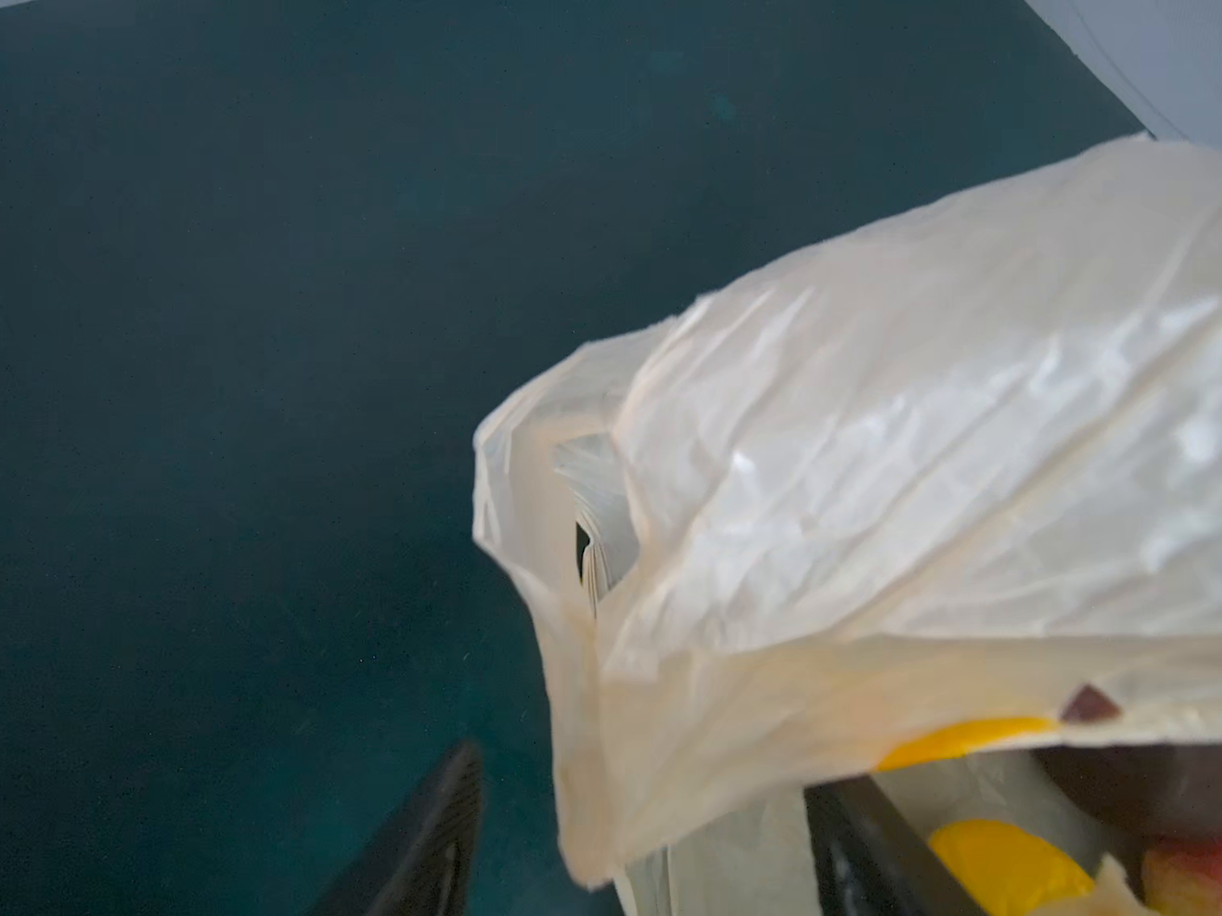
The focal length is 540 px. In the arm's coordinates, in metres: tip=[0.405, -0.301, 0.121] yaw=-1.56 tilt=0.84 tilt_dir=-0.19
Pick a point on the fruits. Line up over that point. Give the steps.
Fruits: pixel (1213, 825)
Spot straight below the gripper: (578, 732)
Error right in the picture ≈ 0.214 m
Error up in the picture ≈ -0.028 m
Picture right, in the arm's axes = (cos(yaw), sin(yaw)) = (cos(-1.56), sin(-1.56)) = (0.011, -1.000)
Picture up, in the arm's axes = (-sin(yaw), cos(yaw)) = (1.000, 0.011)
Move = error right × picture right + error up × picture up = 0.214 × (0.011, -1.000) + (-0.028) × (1.000, 0.011) = (-0.026, -0.214) m
Goal = tip + move = (0.405, -0.301) + (-0.026, -0.214) = (0.379, -0.515) m
Length of the move = √((-0.026)² + (-0.214)²) = 0.216 m
Lined up to begin with (within 0.02 m)? 0.216 ≥ 0.02, so no
